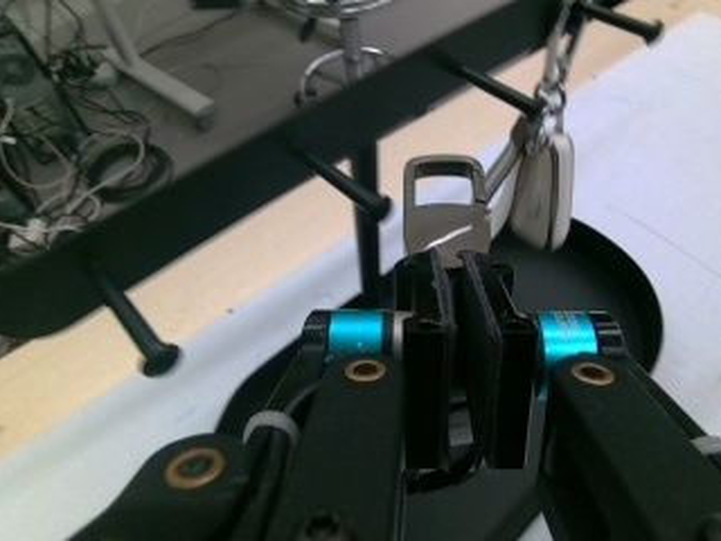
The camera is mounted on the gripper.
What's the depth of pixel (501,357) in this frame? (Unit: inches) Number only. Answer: 3.1
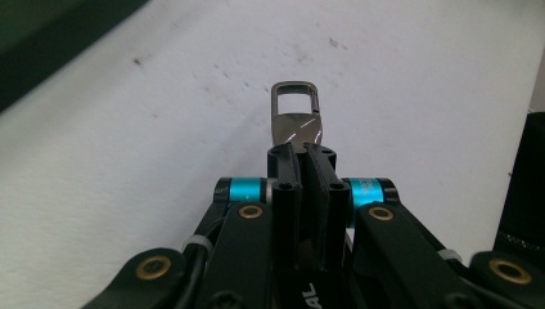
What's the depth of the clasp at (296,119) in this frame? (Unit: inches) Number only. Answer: 5.8
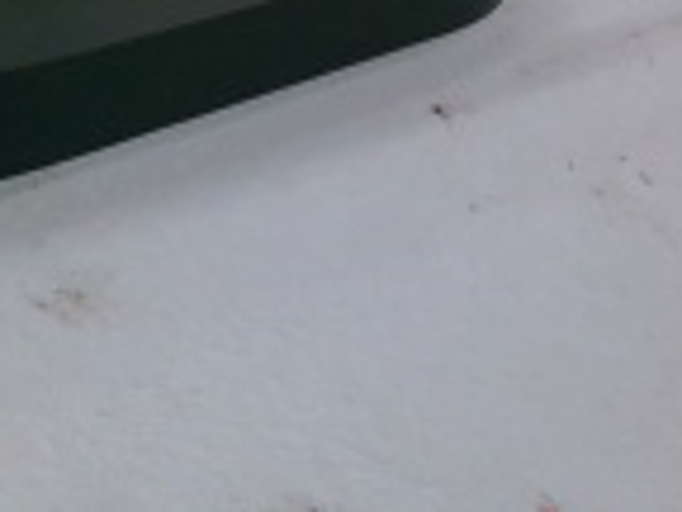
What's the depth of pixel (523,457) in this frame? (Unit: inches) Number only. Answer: 8.1
